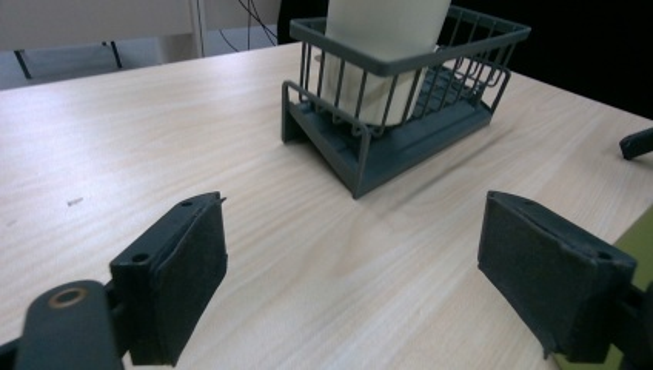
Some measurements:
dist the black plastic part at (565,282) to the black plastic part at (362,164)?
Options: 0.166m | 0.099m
0.166m

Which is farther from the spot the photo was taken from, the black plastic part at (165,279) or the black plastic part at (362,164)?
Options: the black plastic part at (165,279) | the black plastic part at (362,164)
the black plastic part at (362,164)

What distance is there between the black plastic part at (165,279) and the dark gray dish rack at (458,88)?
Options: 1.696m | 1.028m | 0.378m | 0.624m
0.378m

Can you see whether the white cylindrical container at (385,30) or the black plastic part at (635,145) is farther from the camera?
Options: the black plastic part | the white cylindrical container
the black plastic part

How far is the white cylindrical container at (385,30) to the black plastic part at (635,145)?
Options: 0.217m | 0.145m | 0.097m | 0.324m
0.324m

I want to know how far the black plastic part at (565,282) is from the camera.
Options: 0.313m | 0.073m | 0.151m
0.073m

